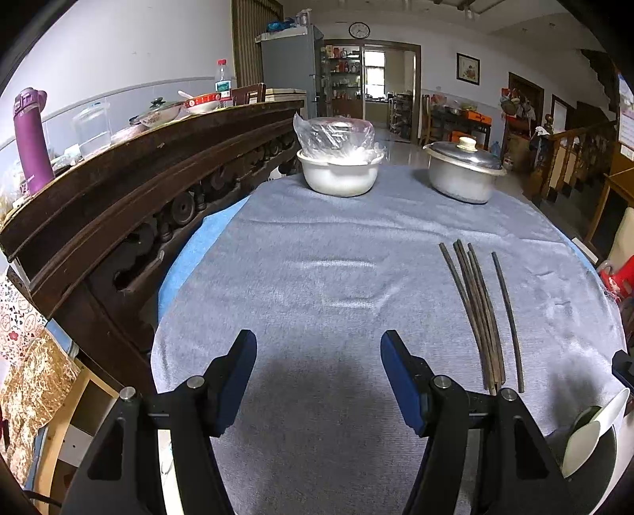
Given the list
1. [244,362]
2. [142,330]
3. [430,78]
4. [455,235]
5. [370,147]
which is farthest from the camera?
[430,78]

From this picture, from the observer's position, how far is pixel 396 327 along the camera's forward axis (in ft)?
0.78

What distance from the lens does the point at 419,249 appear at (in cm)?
33.8

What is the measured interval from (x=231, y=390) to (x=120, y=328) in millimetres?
292

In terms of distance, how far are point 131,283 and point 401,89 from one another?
5102mm

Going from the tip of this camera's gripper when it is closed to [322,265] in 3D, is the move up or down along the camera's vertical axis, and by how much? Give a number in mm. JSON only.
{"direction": "up", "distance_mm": 43}

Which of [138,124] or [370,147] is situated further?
[138,124]

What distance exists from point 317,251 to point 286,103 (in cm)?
60.3

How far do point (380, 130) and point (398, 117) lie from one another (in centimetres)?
48.1

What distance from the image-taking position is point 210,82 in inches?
56.76

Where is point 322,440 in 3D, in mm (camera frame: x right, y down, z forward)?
(5, 132, 158)

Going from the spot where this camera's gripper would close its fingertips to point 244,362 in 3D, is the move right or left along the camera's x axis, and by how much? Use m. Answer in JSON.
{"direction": "left", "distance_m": 0.030}

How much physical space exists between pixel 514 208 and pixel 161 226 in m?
0.78

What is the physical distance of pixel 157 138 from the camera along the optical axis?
9.71 inches

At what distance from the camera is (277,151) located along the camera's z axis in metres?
0.69

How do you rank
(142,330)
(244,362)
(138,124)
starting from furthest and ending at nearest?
(138,124), (142,330), (244,362)

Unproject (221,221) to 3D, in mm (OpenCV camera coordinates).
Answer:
(-171, -91, 409)

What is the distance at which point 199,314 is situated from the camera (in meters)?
0.26

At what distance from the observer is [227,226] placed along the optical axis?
1.306 feet

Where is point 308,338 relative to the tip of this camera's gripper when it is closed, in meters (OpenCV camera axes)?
(-0.007, 0.030, 0.103)

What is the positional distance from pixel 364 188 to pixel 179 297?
39.3 centimetres

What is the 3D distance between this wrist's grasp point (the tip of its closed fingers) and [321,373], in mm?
93

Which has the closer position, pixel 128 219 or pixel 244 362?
pixel 244 362

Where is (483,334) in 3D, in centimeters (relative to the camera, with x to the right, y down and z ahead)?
(18.5, 6.9, 21.7)

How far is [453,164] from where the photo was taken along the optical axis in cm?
42.6

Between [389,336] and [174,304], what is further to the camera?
[174,304]

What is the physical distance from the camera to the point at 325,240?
359 millimetres
